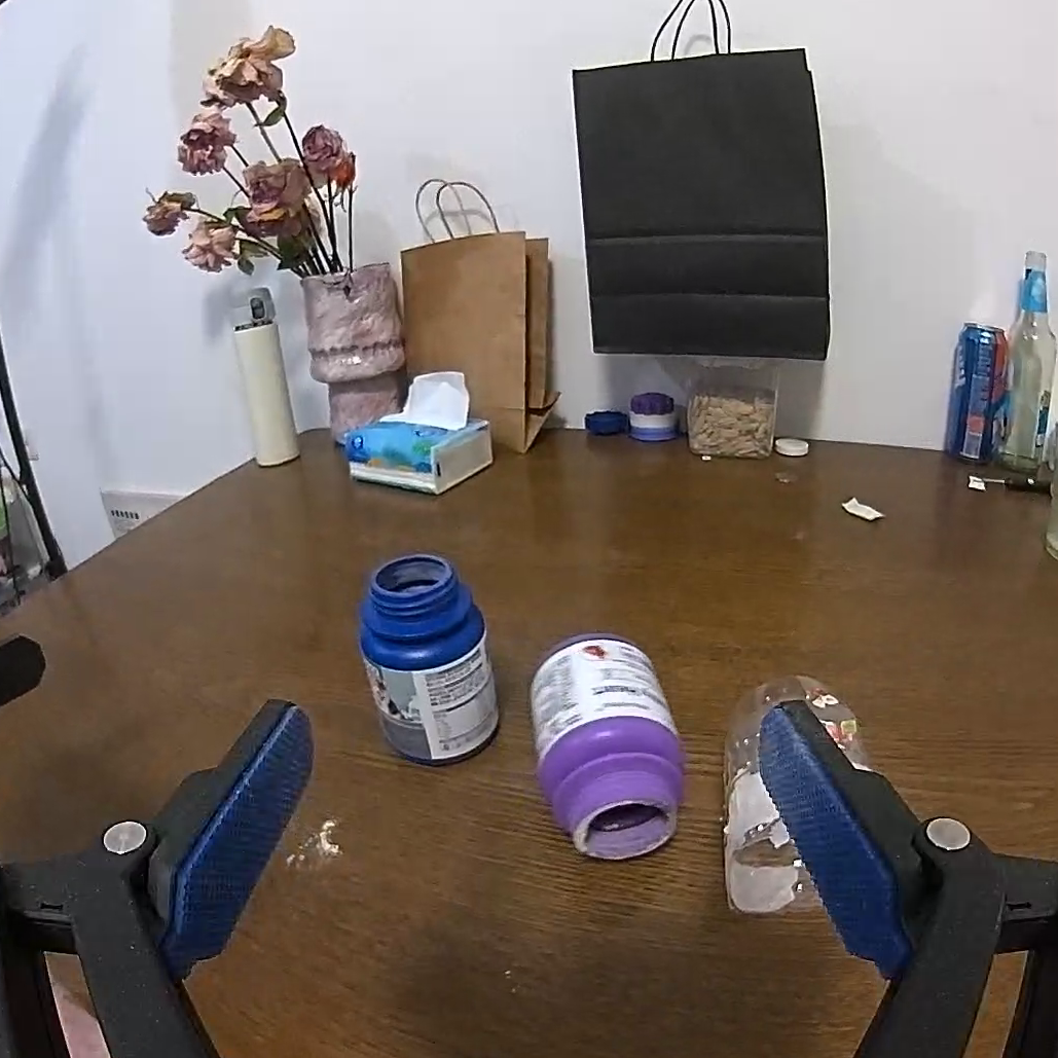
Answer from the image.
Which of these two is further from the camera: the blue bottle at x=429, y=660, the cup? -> The blue bottle.
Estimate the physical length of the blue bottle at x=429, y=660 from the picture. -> 106mm, roughly.
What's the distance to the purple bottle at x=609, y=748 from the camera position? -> Roughly 235mm.
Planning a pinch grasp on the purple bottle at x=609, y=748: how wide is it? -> 60mm wide.
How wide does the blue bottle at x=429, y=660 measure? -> Maybe 59mm.
